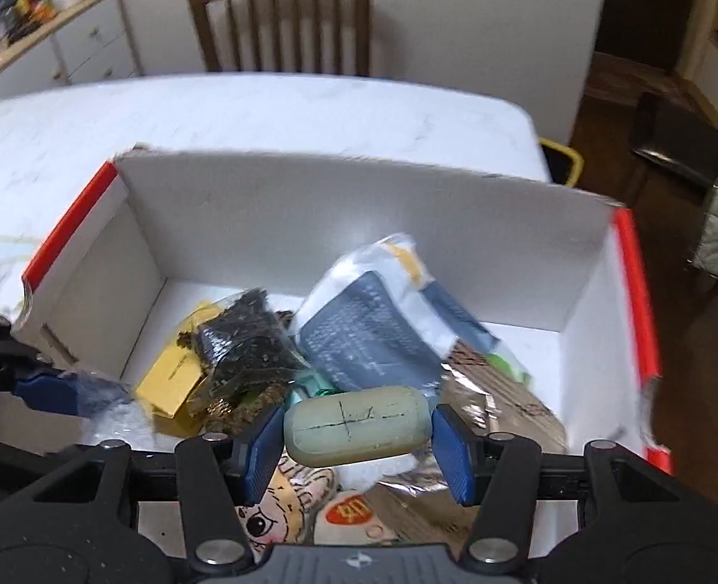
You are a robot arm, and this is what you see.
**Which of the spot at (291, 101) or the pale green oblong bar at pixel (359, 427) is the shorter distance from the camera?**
The pale green oblong bar at pixel (359, 427)

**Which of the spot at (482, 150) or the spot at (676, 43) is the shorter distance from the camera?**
The spot at (482, 150)

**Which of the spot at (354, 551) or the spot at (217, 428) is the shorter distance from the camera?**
The spot at (354, 551)

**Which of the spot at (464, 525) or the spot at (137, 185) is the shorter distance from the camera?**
The spot at (464, 525)

